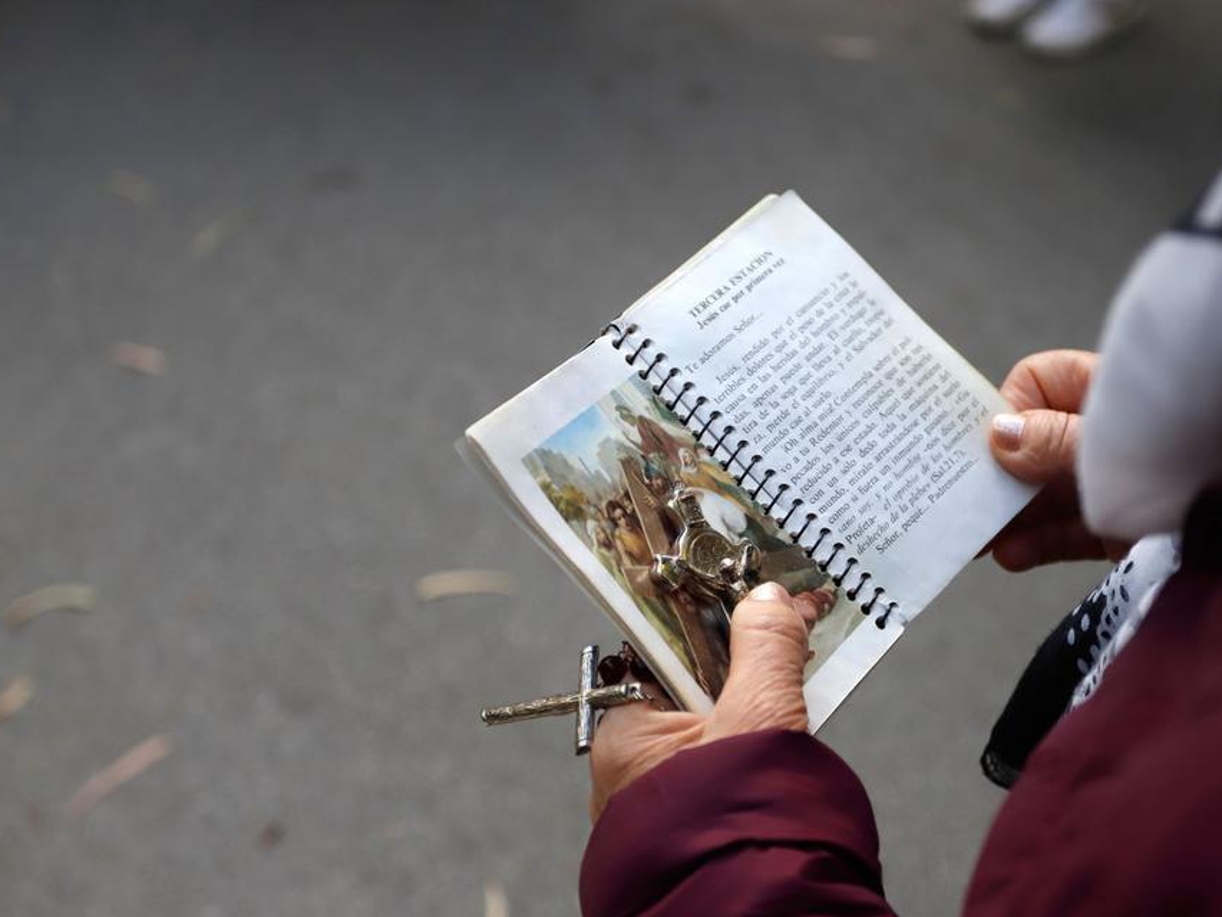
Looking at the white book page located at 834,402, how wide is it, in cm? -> 8.2 cm
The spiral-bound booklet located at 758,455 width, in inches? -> 7.2 in
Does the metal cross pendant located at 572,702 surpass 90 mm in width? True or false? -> false
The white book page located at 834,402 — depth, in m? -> 0.501 m
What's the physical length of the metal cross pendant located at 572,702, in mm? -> 53 mm
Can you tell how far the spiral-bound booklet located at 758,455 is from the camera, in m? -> 0.490 m
